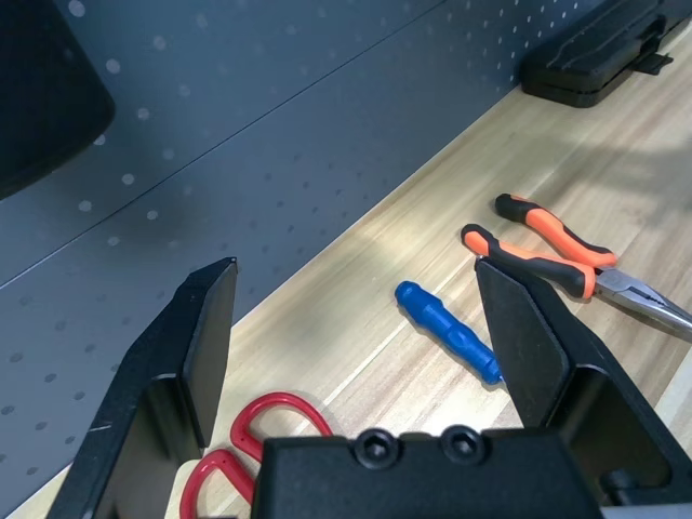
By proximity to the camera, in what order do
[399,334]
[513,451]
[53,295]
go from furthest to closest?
1. [399,334]
2. [53,295]
3. [513,451]

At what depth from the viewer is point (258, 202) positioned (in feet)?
0.95

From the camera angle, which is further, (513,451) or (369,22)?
(369,22)

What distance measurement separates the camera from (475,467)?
0.191ft

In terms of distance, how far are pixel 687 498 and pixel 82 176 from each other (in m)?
0.24

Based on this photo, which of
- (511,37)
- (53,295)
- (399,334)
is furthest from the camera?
(511,37)

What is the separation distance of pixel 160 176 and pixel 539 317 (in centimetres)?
20.8

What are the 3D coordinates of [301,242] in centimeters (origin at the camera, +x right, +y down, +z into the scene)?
(-3.5, -1.5, 33.8)

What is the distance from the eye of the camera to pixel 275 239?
0.32 metres

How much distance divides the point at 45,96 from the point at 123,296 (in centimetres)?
16.5

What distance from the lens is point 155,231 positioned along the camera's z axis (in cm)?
24.2

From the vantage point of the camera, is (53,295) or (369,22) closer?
(53,295)

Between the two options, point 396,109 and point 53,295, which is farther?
point 396,109

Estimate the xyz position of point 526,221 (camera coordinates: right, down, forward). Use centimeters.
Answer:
(14.5, -3.2, 34.0)

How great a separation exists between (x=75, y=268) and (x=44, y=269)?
13mm

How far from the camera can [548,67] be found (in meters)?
0.45

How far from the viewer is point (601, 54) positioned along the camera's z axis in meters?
0.45

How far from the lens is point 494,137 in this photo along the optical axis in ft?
1.42

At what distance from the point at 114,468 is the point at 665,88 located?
56.4 cm

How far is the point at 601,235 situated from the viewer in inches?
12.58

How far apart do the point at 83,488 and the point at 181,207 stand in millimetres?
207

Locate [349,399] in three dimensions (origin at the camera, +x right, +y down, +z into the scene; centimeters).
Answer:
(0.3, 8.9, 27.2)

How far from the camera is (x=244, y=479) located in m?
0.24
